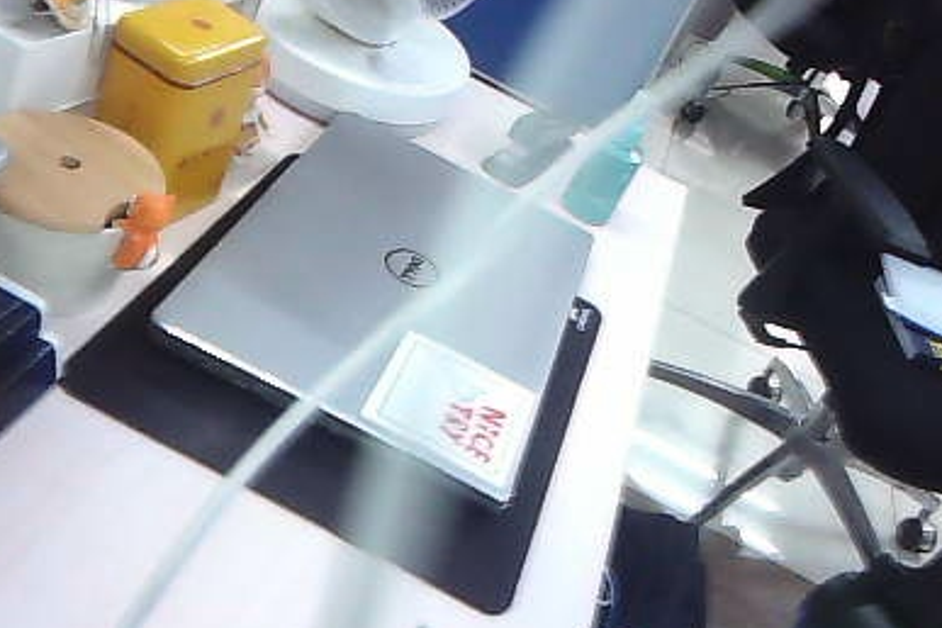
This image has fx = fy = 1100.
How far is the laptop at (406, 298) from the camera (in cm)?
72.1
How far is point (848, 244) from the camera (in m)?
1.556
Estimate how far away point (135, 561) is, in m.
0.522
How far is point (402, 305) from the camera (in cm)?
71.6
